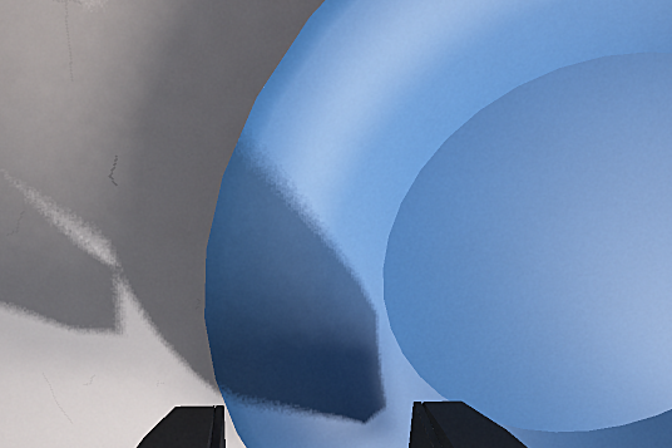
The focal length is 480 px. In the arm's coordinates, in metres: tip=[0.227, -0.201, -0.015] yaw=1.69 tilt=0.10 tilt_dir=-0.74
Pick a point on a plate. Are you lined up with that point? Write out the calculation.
Plate: at (464, 202)
Spot straight below the gripper: (317, 425)
Gap right in the image ≈ 0.026 m
Gap up in the image ≈ 0.041 m
Image right, in the arm's axes = (cos(yaw), sin(yaw)) = (cos(1.69), sin(1.69)) = (-0.119, 0.993)
Image up, in the arm's axes = (-sin(yaw), cos(yaw)) = (-0.993, -0.119)
Move = gap right × image right + gap up × image up = 0.026 × (-0.119, 0.993) + 0.041 × (-0.993, -0.119) = (-0.044, 0.021) m
New position = tip + move = (0.227, -0.201) + (-0.044, 0.021) = (0.183, -0.180) m
Distance to move = √((-0.044)² + 0.021²) = 0.049 m
Lined up (within 0.02 m)? 0.049 ≥ 0.02, so no
